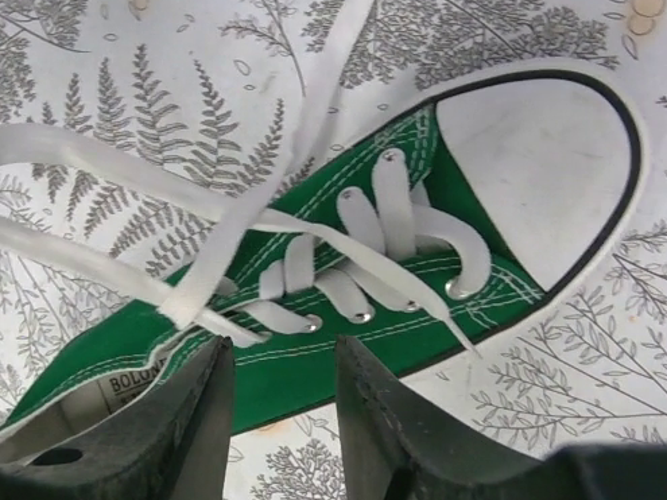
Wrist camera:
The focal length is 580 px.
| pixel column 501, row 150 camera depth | 19 centimeters |
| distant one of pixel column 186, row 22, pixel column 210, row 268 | pixel column 186, row 22 |
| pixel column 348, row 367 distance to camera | 13 centimeters |
